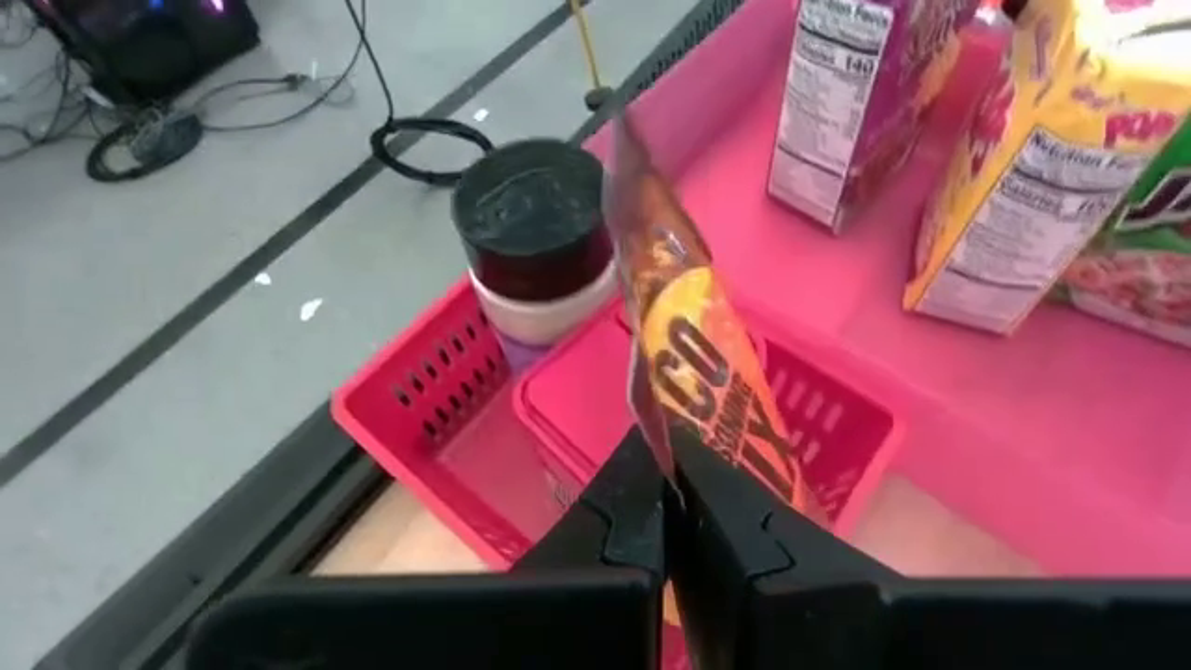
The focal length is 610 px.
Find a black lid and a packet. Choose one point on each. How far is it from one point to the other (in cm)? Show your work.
Black lid: pixel (527, 194), depth ≈ 16.2 cm
Packet: pixel (875, 54), depth ≈ 20.9 cm
Gap across the image ≈ 13.1 cm
Depth gap = 20.9 − 16.2 = 4.7 cm
Distance = √(gap across the image² + depth gap²) = √(13.1² + 4.7²) = 13.9 cm
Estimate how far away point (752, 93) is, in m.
0.326
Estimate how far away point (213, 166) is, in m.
1.628
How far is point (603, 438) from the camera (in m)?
0.155
